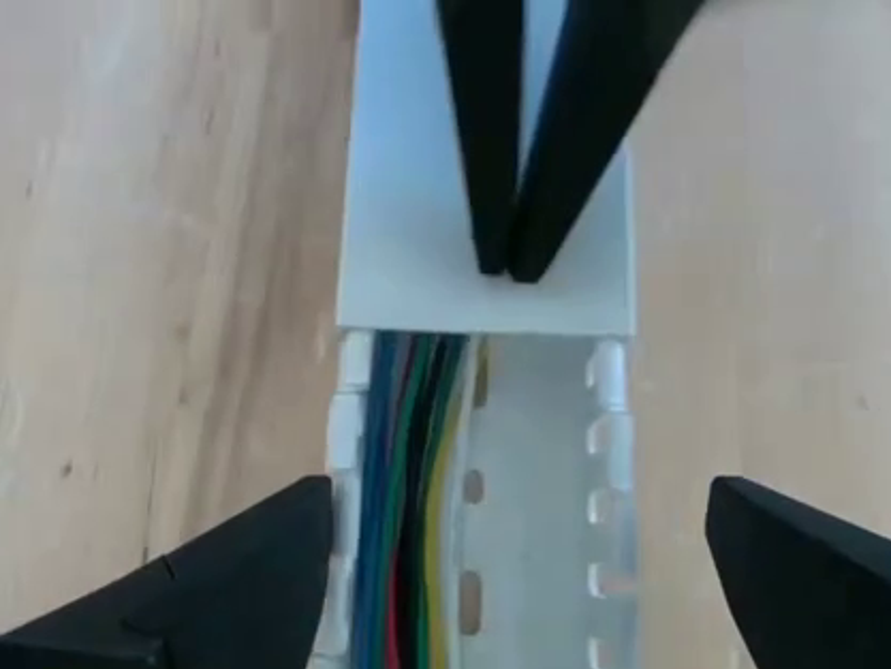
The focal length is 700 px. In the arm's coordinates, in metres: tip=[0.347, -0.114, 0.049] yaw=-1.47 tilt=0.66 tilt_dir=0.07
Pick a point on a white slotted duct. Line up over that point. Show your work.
White slotted duct: at (556, 533)
Where the gripper would land: (485, 542)
Offset right in the image ≈ 0.016 m
Offset up in the image ≈ 0.001 m
Image right, in the arm's axes = (cos(yaw), sin(yaw)) = (cos(-1.47), sin(-1.47)) = (0.101, -0.995)
Image up, in the arm's axes = (-sin(yaw), cos(yaw)) = (0.995, 0.101)
Move = offset right × image right + offset up × image up = 0.016 × (0.101, -0.995) + 0.001 × (0.995, 0.101) = (0.003, -0.016) m
Goal = tip + move = (0.347, -0.114) + (0.003, -0.016) = (0.350, -0.130) m
Length of the move = √(0.003² + (-0.016)²) = 0.016 m
Already lined up (within 0.02 m)? 0.016 < 0.02, so yes
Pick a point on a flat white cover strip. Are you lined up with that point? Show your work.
Flat white cover strip: at (407, 231)
Where the gripper would land: (485, 542)
Offset right in the image ≈ -0.016 m
Offset up in the image ≈ 0.053 m
Image right, in the arm's axes = (cos(yaw), sin(yaw)) = (cos(-1.47), sin(-1.47)) = (0.101, -0.995)
Image up, in the arm's axes = (-sin(yaw), cos(yaw)) = (0.995, 0.101)
Move = offset right × image right + offset up × image up = -0.016 × (0.101, -0.995) + 0.053 × (0.995, 0.101) = (0.051, 0.021) m
Goal = tip + move = (0.347, -0.114) + (0.051, 0.021) = (0.398, -0.093) m
Length of the move = √(0.051² + 0.021²) = 0.055 m
Lined up (within 0.02 m)? 0.055 ≥ 0.02, so no
